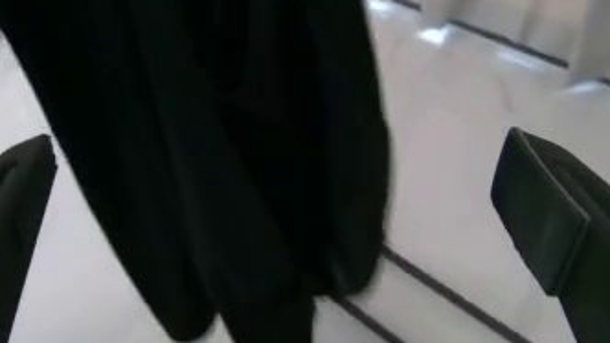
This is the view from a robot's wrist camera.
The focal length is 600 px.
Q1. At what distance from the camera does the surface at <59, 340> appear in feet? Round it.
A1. ~4 feet

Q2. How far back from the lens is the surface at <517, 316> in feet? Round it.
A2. ~4 feet

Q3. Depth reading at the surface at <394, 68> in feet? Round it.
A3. ~5 feet

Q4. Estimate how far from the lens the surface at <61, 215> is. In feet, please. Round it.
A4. ~4 feet

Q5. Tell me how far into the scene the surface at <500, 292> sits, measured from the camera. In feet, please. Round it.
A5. ~4 feet

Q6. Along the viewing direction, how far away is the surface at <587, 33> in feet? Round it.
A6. ~4 feet

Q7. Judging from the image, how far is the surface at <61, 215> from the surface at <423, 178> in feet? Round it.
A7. ~3 feet

